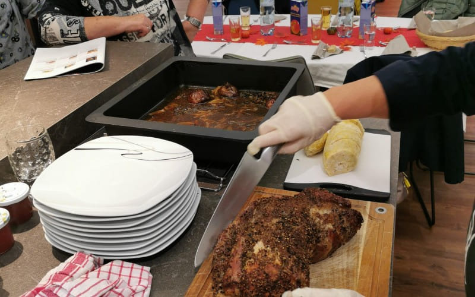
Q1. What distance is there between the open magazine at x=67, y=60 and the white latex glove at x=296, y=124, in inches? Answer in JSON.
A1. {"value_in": 31.0}

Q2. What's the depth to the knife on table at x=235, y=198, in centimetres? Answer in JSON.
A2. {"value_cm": 104.9}

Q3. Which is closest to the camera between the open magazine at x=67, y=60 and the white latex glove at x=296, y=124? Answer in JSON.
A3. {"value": "white latex glove"}

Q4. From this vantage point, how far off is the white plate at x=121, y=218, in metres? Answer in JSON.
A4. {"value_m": 0.990}

